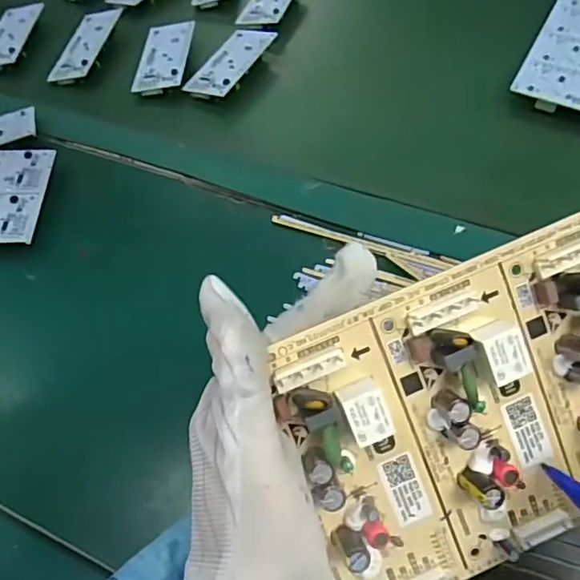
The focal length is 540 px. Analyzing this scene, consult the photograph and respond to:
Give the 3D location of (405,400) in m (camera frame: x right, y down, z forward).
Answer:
(0.046, 0.044, 0.213)

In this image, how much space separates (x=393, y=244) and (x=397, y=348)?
241 mm

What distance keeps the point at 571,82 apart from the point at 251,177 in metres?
0.313

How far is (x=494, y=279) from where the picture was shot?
8.37 inches

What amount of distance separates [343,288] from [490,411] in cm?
8.0

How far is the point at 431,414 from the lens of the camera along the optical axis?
0.703 feet

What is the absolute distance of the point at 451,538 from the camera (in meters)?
0.222

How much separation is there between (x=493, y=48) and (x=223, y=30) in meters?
0.293

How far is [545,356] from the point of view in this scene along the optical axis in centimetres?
21.8

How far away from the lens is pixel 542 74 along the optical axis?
51.3cm

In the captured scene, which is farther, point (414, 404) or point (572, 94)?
point (572, 94)

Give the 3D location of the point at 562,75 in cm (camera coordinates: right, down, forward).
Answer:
(25.9, -20.4, 50.9)

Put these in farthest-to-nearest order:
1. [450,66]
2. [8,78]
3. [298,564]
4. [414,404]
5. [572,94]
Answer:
1. [8,78]
2. [450,66]
3. [572,94]
4. [414,404]
5. [298,564]

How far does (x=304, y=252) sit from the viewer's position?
44.5 centimetres

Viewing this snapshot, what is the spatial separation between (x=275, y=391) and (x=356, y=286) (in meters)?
0.051

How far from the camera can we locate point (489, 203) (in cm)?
45.0

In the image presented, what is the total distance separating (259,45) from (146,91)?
0.436ft

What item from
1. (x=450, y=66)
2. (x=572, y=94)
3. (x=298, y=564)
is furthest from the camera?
(x=450, y=66)

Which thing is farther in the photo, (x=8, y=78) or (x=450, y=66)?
(x=8, y=78)

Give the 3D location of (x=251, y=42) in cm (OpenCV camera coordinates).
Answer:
(-4.2, -27.0, 58.6)

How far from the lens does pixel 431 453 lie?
0.217 metres

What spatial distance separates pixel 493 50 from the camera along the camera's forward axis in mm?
543

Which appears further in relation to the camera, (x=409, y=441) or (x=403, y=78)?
(x=403, y=78)
